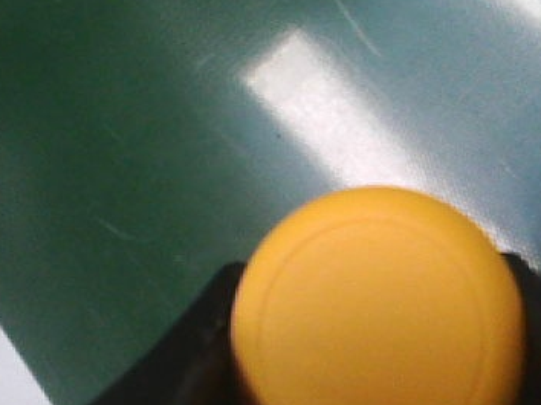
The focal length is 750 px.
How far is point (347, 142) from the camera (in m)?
0.18
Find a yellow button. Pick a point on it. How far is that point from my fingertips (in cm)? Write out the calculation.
Where the fingertips would meet: pixel (382, 318), depth ~ 11.7 cm
Yellow button: pixel (379, 321), depth ~ 9.0 cm
Forward = object depth - fingertip depth = 9.0 - 11.7 = -2.7 cm
Right of the fingertips ~ -0.1 cm
Down from the fingertips ~ -0.7 cm
Distance = sqrt(forward**2 + right**2 + down**2) = sqrt((-2.7)**2 + (-0.1)**2 + (-0.7)**2) = 2.8 cm
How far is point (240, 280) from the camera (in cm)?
10.5
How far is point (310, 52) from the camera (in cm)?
18.7
